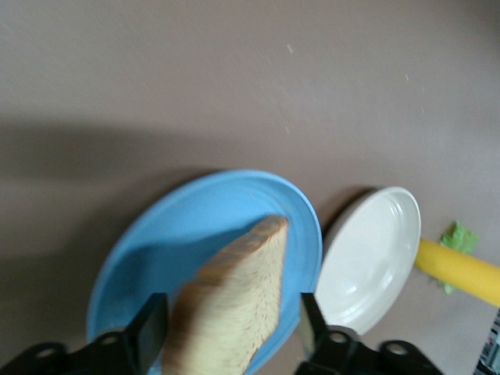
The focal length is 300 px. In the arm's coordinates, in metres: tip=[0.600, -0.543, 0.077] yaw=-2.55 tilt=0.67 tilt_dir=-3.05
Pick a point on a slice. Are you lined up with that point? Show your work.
Slice: at (226, 310)
Going straight down, the gripper lands at: (233, 305)
Gap right in the image: about -0.005 m
Gap up in the image: about 0.001 m
Image right, in the arm's axes = (cos(yaw), sin(yaw)) = (cos(-2.55), sin(-2.55)) = (-0.830, -0.558)
Image up, in the arm's axes = (-sin(yaw), cos(yaw)) = (0.558, -0.830)
Move = gap right * image right + gap up * image up = -0.005 * (-0.830, -0.558) + 0.001 * (0.558, -0.830) = (0.005, 0.002) m
Target = tip + move = (0.600, -0.543) + (0.005, 0.002) = (0.605, -0.541) m
Distance to move = sqrt(0.005^2 + 0.002^2) = 0.005 m
Lined up (within 0.02 m)? 0.005 < 0.02, so yes
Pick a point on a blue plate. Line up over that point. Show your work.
Blue plate: at (160, 253)
Going straight down, the gripper lands at: (233, 305)
Gap right in the image: about -0.015 m
Gap up in the image: about 0.001 m
Image right, in the arm's axes = (cos(yaw), sin(yaw)) = (cos(-2.55), sin(-2.55)) = (-0.830, -0.558)
Image up, in the arm's axes = (-sin(yaw), cos(yaw)) = (0.558, -0.830)
Move = gap right * image right + gap up * image up = -0.015 * (-0.830, -0.558) + 0.001 * (0.558, -0.830) = (0.013, 0.008) m
Target = tip + move = (0.600, -0.543) + (0.013, 0.008) = (0.613, -0.535) m
Distance to move = sqrt(0.013^2 + 0.008^2) = 0.015 m
Lined up to begin with (within 0.02 m)? 0.015 < 0.02, so yes
